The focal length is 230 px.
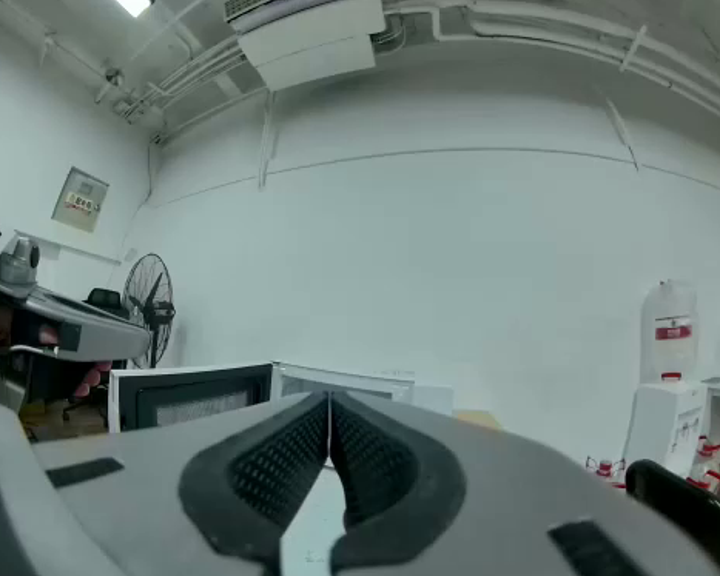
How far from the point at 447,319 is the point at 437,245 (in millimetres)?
357

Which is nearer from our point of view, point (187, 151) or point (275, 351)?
point (275, 351)

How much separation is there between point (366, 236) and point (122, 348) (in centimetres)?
114.8

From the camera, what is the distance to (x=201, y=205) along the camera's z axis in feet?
4.987

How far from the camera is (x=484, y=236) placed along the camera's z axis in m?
1.064

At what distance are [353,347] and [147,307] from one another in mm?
1274

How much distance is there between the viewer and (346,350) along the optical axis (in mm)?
1131

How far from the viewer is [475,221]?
3.561 feet

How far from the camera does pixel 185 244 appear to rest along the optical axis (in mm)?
1497

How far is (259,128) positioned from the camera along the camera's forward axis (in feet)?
4.957

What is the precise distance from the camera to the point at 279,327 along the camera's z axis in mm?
1224

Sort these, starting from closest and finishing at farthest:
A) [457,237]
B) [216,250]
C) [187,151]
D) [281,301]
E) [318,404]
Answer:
[318,404], [457,237], [281,301], [216,250], [187,151]

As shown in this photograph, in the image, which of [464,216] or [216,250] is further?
[216,250]

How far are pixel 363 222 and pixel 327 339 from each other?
64.0cm

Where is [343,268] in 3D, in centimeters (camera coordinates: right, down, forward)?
(-8.7, -9.9, 119.5)

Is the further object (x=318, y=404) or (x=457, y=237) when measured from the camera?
(x=457, y=237)

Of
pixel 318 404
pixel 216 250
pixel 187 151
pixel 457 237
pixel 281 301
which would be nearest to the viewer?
pixel 318 404

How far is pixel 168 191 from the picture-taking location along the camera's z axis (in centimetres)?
167.4

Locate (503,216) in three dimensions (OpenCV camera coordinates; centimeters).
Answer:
(72.6, -34.8, 105.7)

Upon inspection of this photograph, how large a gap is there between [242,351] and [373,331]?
0.784m

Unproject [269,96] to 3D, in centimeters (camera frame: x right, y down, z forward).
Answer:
(-69.3, -152.8, 141.8)

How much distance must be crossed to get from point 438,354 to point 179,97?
9.233 feet

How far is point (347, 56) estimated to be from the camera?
1082 mm
